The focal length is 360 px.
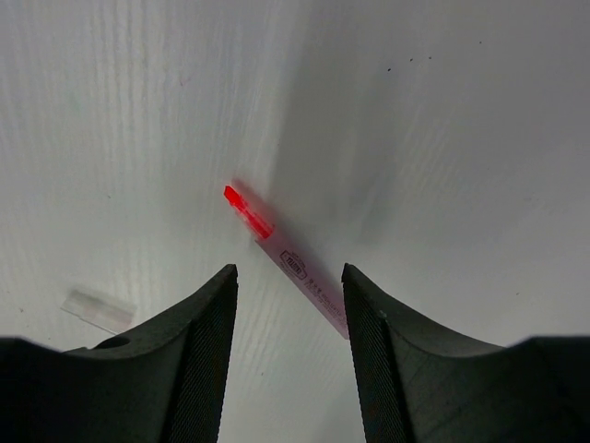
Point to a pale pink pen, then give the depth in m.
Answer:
[296,269], 0.163 m

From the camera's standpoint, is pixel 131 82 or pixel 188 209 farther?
pixel 188 209

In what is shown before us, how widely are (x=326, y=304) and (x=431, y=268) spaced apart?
54 millimetres

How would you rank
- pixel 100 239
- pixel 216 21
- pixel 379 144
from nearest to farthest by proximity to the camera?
pixel 216 21, pixel 379 144, pixel 100 239

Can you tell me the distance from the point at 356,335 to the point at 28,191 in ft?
0.468

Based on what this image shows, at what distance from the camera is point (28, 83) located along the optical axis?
124 millimetres

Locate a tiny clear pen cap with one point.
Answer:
(96,309)

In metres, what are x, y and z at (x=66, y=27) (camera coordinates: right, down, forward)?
(-0.073, -0.063, 0.115)

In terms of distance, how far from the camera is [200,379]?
0.290 ft

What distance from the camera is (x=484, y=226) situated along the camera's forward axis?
160 mm

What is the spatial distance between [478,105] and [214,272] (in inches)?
5.20

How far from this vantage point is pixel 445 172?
14.5 centimetres

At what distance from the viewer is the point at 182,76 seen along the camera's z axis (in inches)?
4.87

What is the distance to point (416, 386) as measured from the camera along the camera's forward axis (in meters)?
0.061

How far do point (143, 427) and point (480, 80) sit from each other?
14.1 cm

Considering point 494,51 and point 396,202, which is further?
point 396,202

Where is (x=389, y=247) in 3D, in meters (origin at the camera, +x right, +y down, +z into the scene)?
(0.044, 0.012, 0.166)

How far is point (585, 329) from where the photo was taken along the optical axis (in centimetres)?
20.1

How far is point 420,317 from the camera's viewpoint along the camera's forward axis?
92 millimetres
